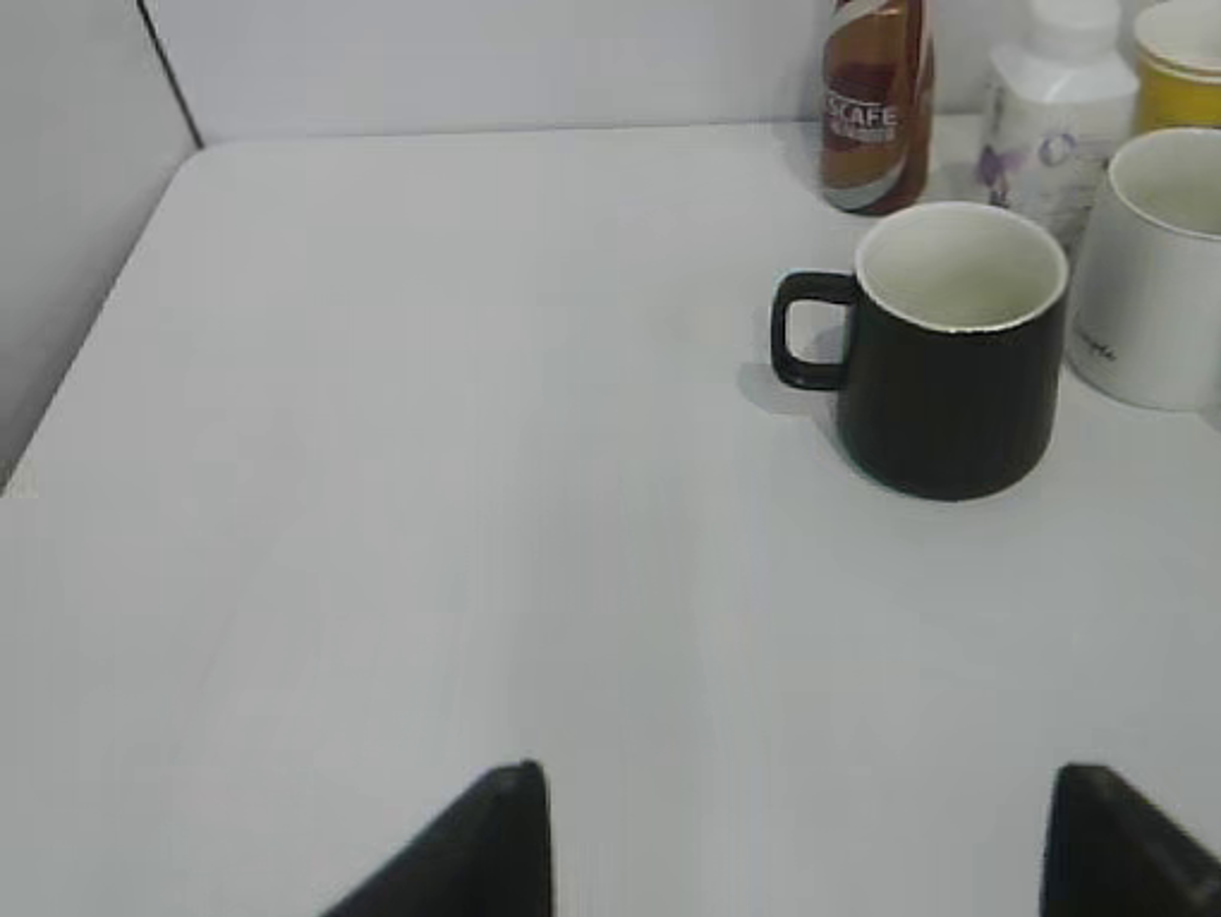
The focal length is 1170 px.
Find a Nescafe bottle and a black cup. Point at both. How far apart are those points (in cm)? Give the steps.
Nescafe bottle: at (879, 73), depth: about 55.9 cm
Black cup: at (944, 381), depth: about 43.0 cm
Difference in the image plane: about 16.3 cm
Depth difference = 55.9 - 43.0 = 12.9 cm
Total distance = sqrt(difference in the image plane^2 + depth difference^2) = sqrt(16.3^2 + 12.9^2) = 20.8 cm
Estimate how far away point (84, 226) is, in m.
0.58
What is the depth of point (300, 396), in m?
0.52
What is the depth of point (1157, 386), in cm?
50.1
